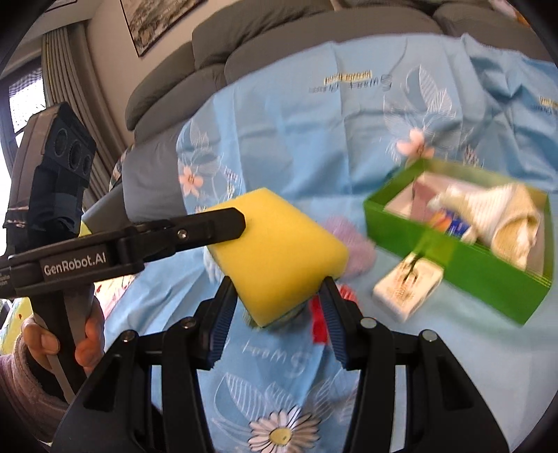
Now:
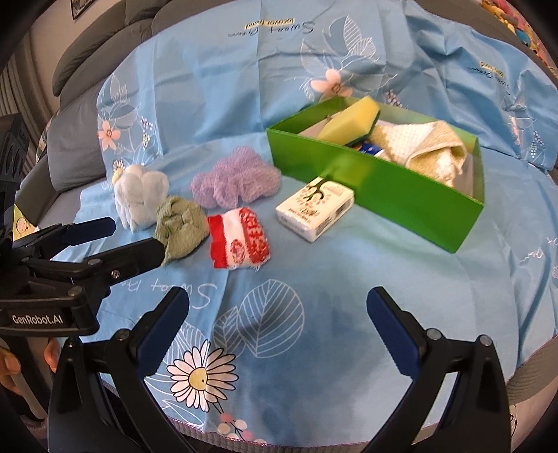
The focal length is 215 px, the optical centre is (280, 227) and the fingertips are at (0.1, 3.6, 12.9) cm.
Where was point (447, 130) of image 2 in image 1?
[524, 195]
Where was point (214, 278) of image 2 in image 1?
[309, 348]
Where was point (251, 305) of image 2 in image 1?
[343, 378]
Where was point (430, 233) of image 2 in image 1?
[505, 309]
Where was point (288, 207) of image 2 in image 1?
[385, 289]
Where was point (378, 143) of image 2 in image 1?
[466, 217]
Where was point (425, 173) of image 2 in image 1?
[504, 253]
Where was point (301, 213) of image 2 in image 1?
[397, 296]
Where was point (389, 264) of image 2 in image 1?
[467, 343]
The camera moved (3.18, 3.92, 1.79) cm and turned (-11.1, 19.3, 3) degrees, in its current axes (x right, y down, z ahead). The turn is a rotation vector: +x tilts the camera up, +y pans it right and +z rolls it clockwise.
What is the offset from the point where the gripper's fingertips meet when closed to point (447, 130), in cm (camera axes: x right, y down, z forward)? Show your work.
In image 1: (524, 195)
Lens distortion: too large to triangulate
Depth ≈ 16.0 cm
Right of the camera ≈ 18.1 cm
Down from the camera ≈ -10.5 cm
From the fingertips = (right, down, depth) - fingertips = (18.1, -10.5, 16.0) - (0.1, 3.6, 12.9) = (18.0, -14.1, 3.1) cm
Would the fingertips close on that exact spot? no
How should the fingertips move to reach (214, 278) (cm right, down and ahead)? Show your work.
In image 1: (309, 348)
Lens distortion: too large to triangulate
Depth ≈ 20.8 cm
Right of the camera ≈ -6.7 cm
Down from the camera ≈ 5.2 cm
From the fingertips = (right, down, depth) - fingertips = (-6.7, 5.2, 20.8) - (0.1, 3.6, 12.9) = (-6.8, 1.6, 7.9) cm
Would the fingertips close on that exact spot? no
